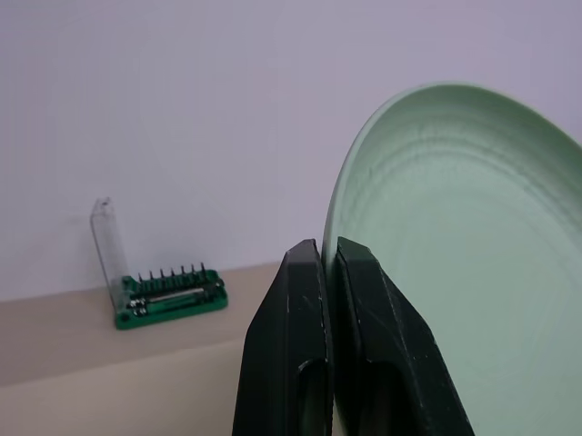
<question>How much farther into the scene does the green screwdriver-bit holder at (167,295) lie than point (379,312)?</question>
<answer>approx. 45.3 cm</answer>
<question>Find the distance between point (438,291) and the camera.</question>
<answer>approx. 13.3 cm</answer>
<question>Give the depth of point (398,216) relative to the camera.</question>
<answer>approx. 13.7 cm</answer>
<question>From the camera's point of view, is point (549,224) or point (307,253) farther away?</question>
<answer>point (549,224)</answer>
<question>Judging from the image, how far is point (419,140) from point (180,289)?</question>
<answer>approx. 46.7 cm</answer>
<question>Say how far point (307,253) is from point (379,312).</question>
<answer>approx. 2.1 cm</answer>
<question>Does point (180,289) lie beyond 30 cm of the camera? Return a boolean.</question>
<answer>true</answer>
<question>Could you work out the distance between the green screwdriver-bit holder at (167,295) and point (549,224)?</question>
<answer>approx. 47.3 cm</answer>
